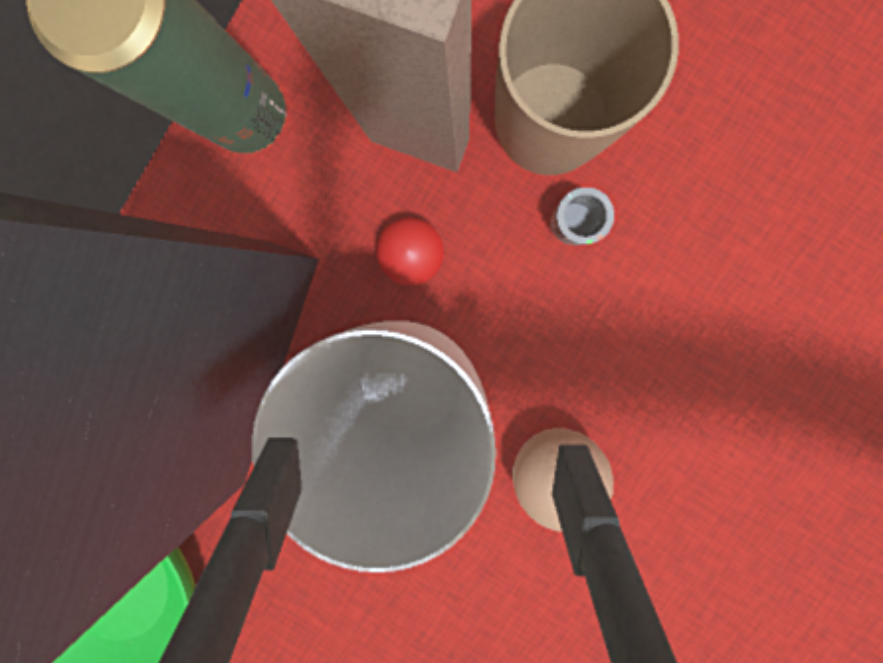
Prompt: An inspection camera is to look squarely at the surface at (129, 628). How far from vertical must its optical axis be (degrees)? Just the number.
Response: 1

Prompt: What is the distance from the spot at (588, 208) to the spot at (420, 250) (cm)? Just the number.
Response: 11

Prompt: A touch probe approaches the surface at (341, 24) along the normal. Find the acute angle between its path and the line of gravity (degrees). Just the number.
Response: 90

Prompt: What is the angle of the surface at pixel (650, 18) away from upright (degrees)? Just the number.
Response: 0

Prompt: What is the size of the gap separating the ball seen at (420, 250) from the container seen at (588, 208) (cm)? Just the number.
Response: 7

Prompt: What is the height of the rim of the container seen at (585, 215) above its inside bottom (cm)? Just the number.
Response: 3

